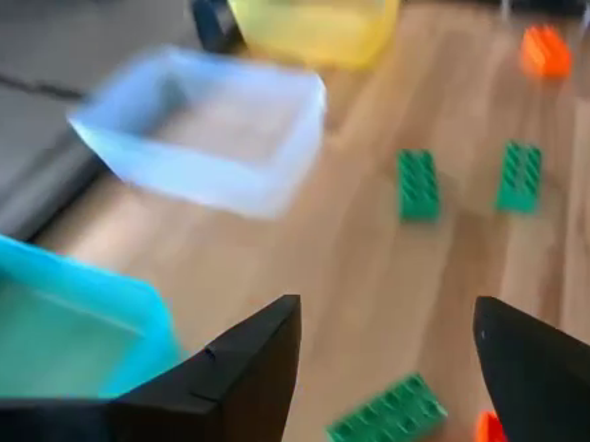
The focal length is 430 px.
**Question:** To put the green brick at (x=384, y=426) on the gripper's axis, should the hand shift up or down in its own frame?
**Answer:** Go down.

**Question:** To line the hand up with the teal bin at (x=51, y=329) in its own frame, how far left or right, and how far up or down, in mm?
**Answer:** The gripper should go 227 mm to the left and 106 mm down.

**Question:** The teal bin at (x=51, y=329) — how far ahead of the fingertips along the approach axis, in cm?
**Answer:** Approximately 16.6 cm.

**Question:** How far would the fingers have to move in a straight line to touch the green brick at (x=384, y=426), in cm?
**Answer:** My estimate: 15.0 cm.

